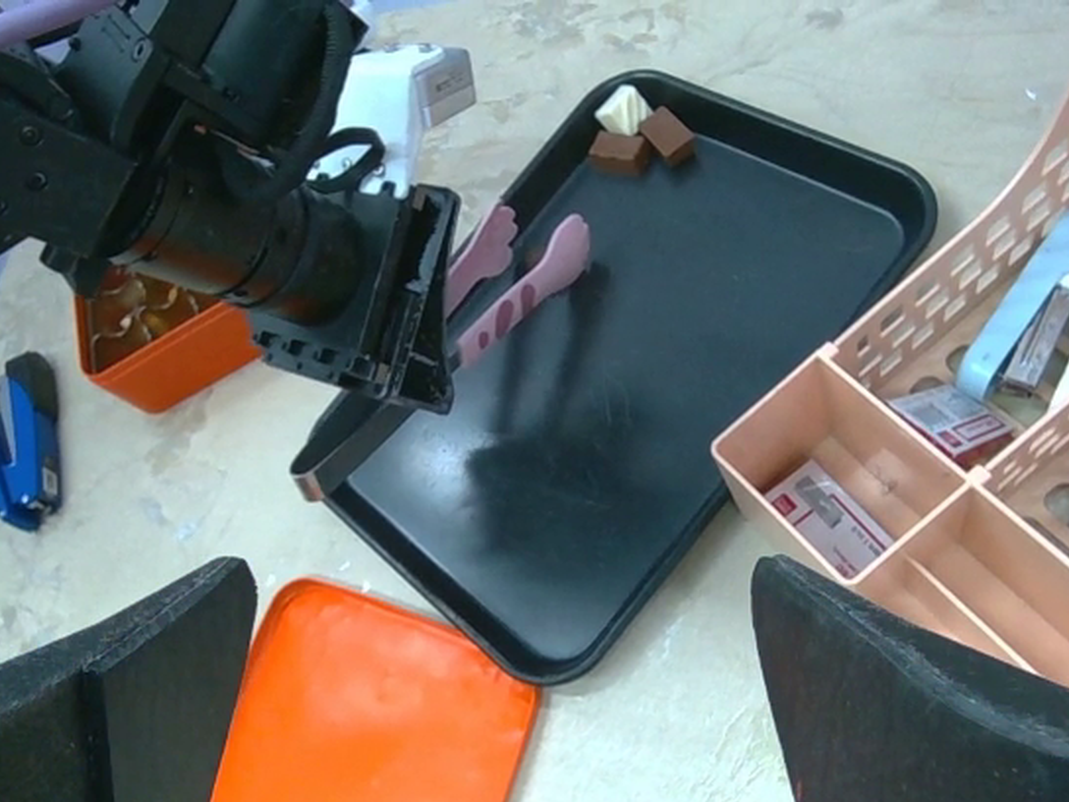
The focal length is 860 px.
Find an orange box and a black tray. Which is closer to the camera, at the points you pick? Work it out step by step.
Orange box: at (207, 348), depth ~ 59.2 cm
Black tray: at (537, 500), depth ~ 49.3 cm
Compare the depths: 49.3 < 59.2
Closer to the camera: black tray
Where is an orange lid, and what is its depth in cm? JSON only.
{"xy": [380, 718], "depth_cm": 48.2}
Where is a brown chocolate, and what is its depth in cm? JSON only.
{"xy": [663, 128], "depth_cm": 52.7}
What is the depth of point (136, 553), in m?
0.600
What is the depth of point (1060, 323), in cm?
39.0
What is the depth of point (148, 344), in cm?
61.5
